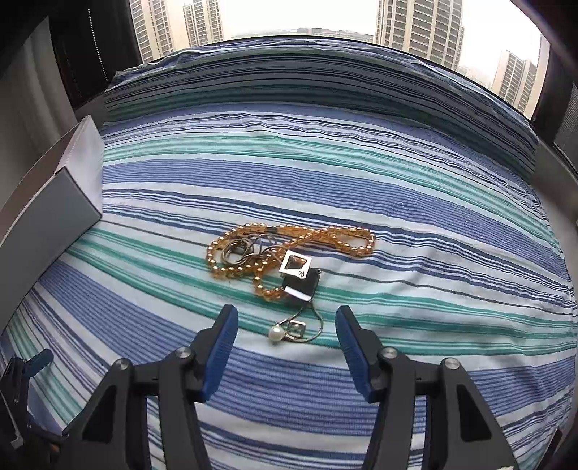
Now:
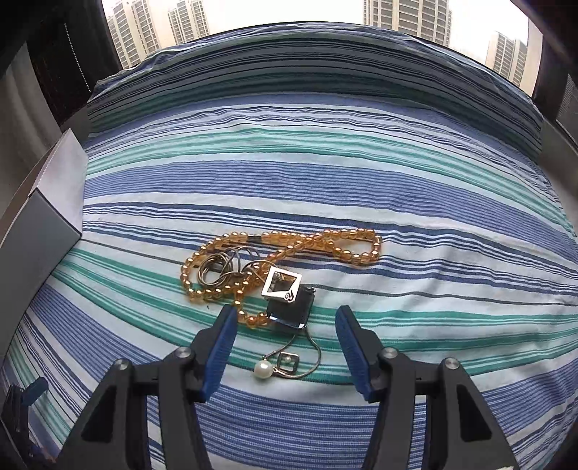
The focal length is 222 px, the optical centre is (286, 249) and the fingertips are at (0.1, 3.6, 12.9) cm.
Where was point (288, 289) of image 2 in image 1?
[300, 268]
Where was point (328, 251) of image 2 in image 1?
[332, 243]
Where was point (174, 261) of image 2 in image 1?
[199, 244]
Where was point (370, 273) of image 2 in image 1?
[365, 263]
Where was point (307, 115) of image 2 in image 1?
[318, 128]
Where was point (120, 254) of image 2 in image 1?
[145, 235]
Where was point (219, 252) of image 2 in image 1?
[241, 238]
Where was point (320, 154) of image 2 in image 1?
[328, 164]
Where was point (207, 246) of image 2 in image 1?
[230, 233]
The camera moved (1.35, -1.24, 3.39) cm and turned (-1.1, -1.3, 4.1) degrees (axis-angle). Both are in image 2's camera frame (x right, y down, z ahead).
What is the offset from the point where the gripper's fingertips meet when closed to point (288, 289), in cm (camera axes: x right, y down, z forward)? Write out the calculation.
Match in image 1: (300, 268)
Lens distortion: small
Corrected for the turn = (300, 268) rotated by (1.1, 1.3, -4.1) degrees = (306, 263)
Shift in y = 263 - 289 = -26 px
Pixels from centre = 263 - 249 = 14 px
Depth = (focal length × move down - pixels from centre × move ahead) / shift = (222 × (-1.24) - 14 × 3.39) / (-26) = (-275.28 - 47.46) / (-26) = -322.74 / (-26) = 12.4 cm
Right of the camera = (x - centre x) × depth / focal length = (288 - 286) × 12.4 / 222 = 0.1 cm
Down from the camera = (y - centre y) × depth / focal length = (289 - 249) × 12.4 / 222 = 2.2 cm
From the fingertips = (right, down, depth) - fingertips = (0.1, 2.2, 12.4) - (0.1, 3.6, 12.9) = (0.0, -1.4, -0.5) cm
Between the fingers? maybe
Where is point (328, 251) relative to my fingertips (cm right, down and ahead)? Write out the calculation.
Match in image 1: (332, 243)
Lens distortion: small
Corrected for the turn = (332, 243) rotated by (1.1, 1.3, -4.1) degrees = (337, 235)
Shift in y = 235 - 251 = -16 px
Pixels from centre = 235 - 249 = -14 px
Depth = (focal length × move down - pixels from centre × move ahead) / shift = (222 × (-1.24) - (-14) × 3.39) / (-16) = (-275.28 - (-47.46)) / (-16) = -227.82 / (-16) = 14.2 cm
Right of the camera = (x - centre x) × depth / focal length = (328 - 286) × 14.2 / 222 = 2.7 cm
Down from the camera = (y - centre y) × depth / focal length = (251 - 249) × 14.2 / 222 = 0.1 cm
From the fingertips = (right, down, depth) - fingertips = (2.7, 0.1, 14.2) - (0.1, 3.6, 12.9) = (2.6, -3.5, 1.3) cm
Between the fingers? no
